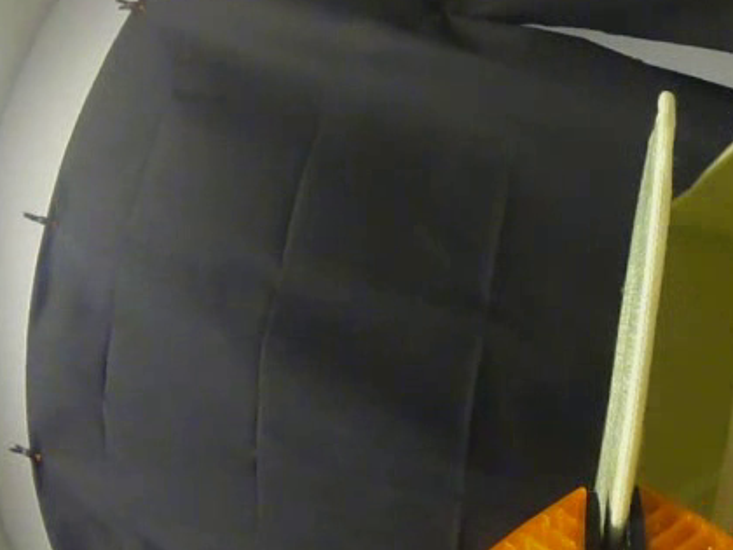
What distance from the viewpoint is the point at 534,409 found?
0.835 m

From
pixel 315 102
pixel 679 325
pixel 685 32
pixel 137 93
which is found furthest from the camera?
pixel 137 93

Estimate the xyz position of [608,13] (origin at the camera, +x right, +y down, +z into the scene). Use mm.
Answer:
(339, -476, 751)

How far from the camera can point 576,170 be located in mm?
829

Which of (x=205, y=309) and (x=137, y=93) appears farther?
(x=137, y=93)

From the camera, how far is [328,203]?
3.219 ft

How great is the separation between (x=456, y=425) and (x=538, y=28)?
771 millimetres

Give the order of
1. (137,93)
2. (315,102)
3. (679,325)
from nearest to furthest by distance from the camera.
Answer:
(679,325)
(315,102)
(137,93)

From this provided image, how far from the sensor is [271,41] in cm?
106.4

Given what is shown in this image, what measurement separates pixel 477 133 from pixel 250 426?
0.703 metres

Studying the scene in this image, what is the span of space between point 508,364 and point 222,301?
0.532m

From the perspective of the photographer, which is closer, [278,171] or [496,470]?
[496,470]

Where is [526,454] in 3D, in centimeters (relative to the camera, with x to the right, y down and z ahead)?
(23.2, 32.6, 83.7)

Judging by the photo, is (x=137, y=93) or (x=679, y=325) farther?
(x=137, y=93)

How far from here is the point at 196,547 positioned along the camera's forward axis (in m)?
1.057

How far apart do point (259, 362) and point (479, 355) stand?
396 millimetres

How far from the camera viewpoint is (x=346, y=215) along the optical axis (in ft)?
3.173

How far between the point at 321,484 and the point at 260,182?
60.8 centimetres

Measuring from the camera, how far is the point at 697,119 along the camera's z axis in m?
0.761

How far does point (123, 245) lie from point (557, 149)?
35.00 inches

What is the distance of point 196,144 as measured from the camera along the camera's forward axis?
1.101 m

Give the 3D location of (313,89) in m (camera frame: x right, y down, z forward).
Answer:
(-0.120, -0.377, 1.014)

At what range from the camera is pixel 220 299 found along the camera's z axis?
1.046m
